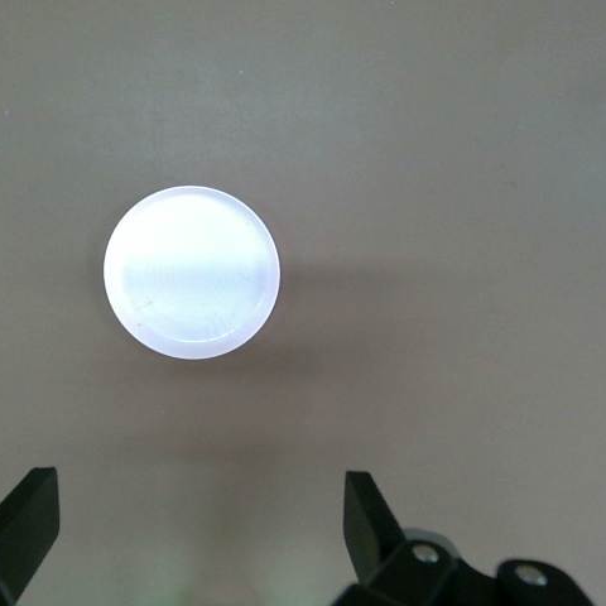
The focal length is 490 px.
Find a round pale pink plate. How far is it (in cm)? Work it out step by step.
Location: (193, 272)
Opposite edges: (104, 272), (279, 272)
Size in pixels = 279 − 104 = 175 px
True size ≈ 18.4 cm
Distance = focal length × true size / size in pixels = 490 × 18.4 / 175 = 51.5 cm
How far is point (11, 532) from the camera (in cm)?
11.8
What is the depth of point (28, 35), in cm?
47.3
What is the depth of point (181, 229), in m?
0.512
